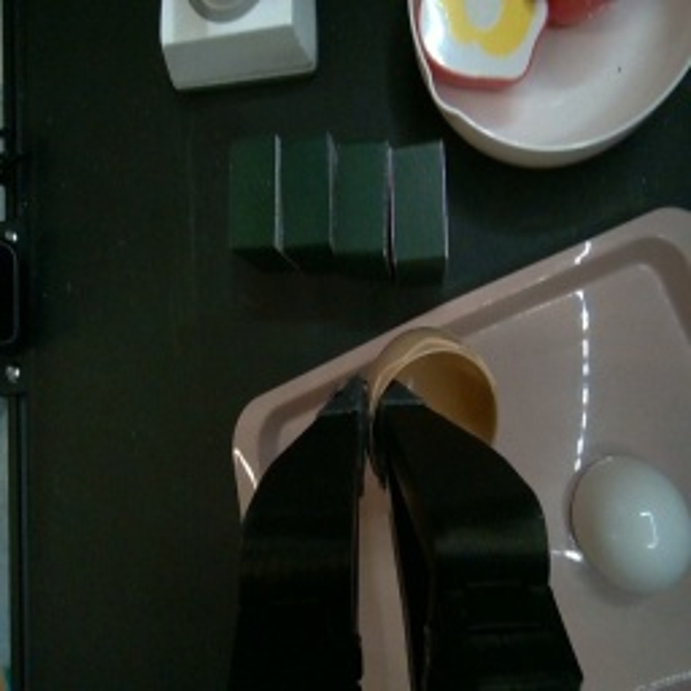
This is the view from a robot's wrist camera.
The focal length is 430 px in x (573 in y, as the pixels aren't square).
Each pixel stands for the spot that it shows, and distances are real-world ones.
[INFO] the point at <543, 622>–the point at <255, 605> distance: 47 mm
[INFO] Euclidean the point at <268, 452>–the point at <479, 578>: 164 mm
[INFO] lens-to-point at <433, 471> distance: 86 mm
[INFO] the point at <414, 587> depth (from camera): 104 mm
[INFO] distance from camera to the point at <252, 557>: 71 mm
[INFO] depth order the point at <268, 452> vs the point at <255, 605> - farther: the point at <268, 452>
